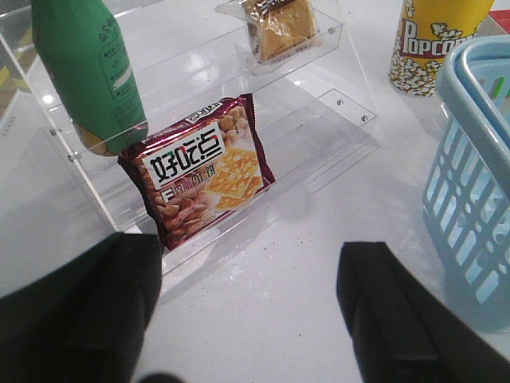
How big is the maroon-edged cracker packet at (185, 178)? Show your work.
True size: about 13.4 cm
Edge pixels: (144, 201), (259, 140)
Size in pixels = sqrt((259 - 144)^2 + (201 - 140)^2) = 130 px
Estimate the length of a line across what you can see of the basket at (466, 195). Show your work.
True size: about 22.4 cm
Edge pixels: (466, 42), (466, 289)
Size in pixels = 289 - 42 = 247 px
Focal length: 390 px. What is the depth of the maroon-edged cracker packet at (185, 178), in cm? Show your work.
Distance from the camera = focal length * true size / size in pixels = 390 * 13.4 / 130 = 40.2 cm
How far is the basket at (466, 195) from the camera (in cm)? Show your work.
Distance from the camera = focal length * true size / size in pixels = 390 * 22.4 / 247 = 35.4 cm
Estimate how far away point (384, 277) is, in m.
0.093
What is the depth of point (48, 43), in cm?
29.6
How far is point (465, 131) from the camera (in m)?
0.294
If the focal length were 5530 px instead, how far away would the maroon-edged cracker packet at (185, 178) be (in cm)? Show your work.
Distance from the camera = focal length * true size / size in pixels = 5530 * 13.4 / 130 = 570.0 cm
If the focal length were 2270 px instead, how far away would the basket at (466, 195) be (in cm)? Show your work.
Distance from the camera = focal length * true size / size in pixels = 2270 * 22.4 / 247 = 205.9 cm
